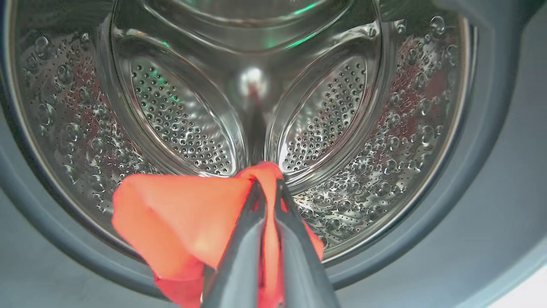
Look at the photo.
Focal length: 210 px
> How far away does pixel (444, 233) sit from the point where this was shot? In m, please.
The distance between the lens and pixel (444, 233) is 0.121 meters.
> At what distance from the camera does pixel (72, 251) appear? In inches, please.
The z-distance from the camera to pixel (72, 251) is 5.7 inches.
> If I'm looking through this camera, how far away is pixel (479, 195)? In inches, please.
The camera sees pixel (479, 195) at a depth of 4.1 inches.
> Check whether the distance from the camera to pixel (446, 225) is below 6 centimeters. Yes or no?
No.
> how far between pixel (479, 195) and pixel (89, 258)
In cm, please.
The estimated distance from pixel (89, 258) to pixel (479, 195) is 25.5 centimeters.
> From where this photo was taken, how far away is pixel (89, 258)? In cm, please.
Seen from the camera, pixel (89, 258) lies at a depth of 15.1 centimeters.
